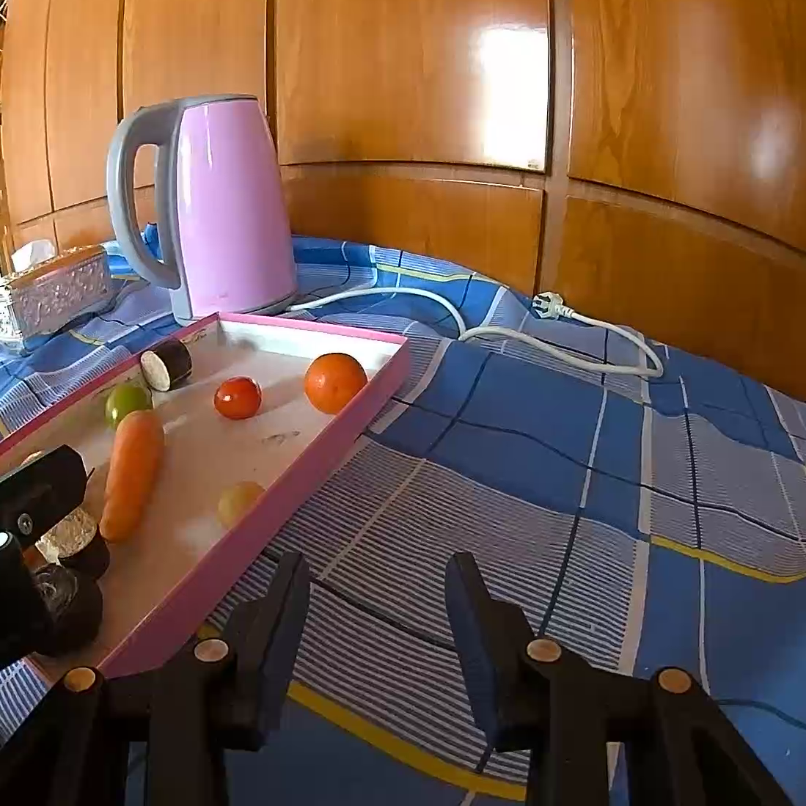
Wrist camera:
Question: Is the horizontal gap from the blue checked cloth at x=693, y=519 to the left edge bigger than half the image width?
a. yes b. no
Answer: a

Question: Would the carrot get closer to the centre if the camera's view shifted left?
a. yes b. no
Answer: a

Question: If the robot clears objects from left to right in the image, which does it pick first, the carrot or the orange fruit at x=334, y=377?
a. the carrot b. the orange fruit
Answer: a

